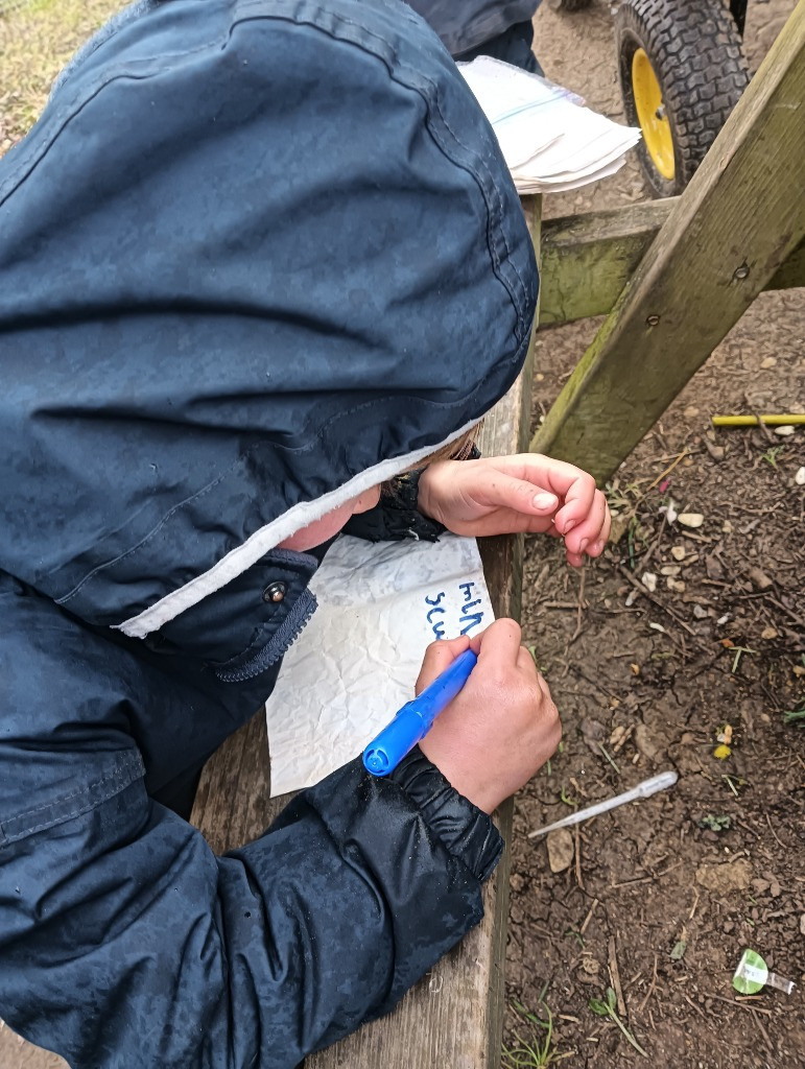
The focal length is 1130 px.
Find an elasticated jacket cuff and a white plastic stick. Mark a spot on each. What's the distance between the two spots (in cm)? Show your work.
Elasticated jacket cuff: at (450, 814), depth ~ 62.4 cm
White plastic stick: at (613, 802), depth ~ 103.3 cm
Difference across the image ~ 18.9 cm
Depth difference = 103.3 - 62.4 = 40.9 cm
Total distance = sqrt(difference across the image**2 + depth difference**2) = sqrt(18.9**2 + 40.9**2) = 45.1 cm
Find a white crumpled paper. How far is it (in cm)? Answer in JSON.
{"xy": [368, 648], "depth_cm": 74.9}
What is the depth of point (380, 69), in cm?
48.6
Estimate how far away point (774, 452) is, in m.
1.221
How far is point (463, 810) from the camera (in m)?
0.625
